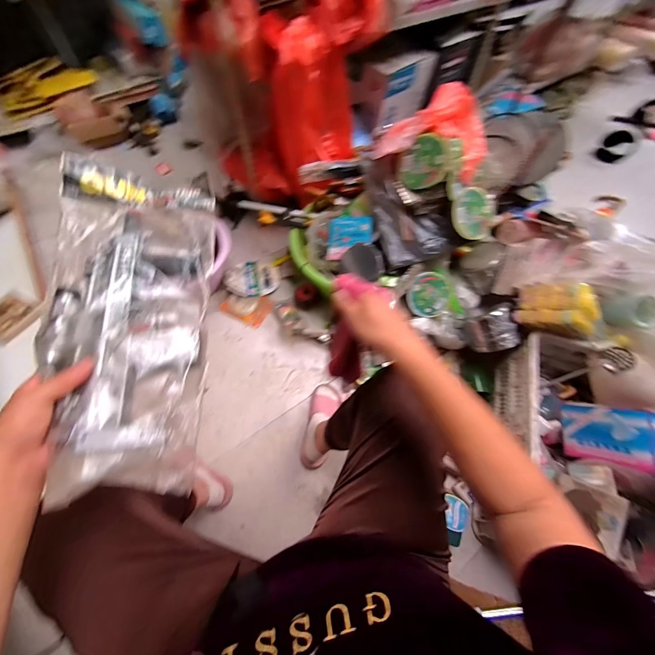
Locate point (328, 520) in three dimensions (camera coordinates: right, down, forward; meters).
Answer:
(0.002, 0.306, 0.474)

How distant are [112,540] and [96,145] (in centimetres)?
196.0

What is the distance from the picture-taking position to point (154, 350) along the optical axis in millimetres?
358

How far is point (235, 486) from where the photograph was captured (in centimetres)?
83.0

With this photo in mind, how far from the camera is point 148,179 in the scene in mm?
1683

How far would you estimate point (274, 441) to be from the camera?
2.932ft

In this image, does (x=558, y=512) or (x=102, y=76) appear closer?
(x=558, y=512)

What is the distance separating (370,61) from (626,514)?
1.562 m

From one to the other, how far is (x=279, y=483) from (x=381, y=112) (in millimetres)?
1377

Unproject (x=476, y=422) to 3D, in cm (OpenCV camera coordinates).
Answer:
(16.6, 10.6, 33.2)

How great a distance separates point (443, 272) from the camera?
97.1 centimetres

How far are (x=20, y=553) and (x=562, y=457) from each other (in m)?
1.022

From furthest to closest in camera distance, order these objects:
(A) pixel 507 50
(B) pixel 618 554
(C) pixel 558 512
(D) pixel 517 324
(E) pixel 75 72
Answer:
(E) pixel 75 72 → (A) pixel 507 50 → (D) pixel 517 324 → (B) pixel 618 554 → (C) pixel 558 512

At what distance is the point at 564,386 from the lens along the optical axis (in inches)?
34.49

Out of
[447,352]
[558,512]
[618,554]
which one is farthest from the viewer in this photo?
[447,352]

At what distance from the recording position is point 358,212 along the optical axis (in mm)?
982

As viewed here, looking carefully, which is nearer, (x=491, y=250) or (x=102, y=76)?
(x=491, y=250)

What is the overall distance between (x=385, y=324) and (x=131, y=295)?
327mm

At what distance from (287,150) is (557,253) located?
0.873 meters

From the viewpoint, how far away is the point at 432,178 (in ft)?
2.649

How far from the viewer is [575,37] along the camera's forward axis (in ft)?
4.763

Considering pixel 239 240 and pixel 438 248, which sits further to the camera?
pixel 239 240

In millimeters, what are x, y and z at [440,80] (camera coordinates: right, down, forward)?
(491, -1074, 1295)
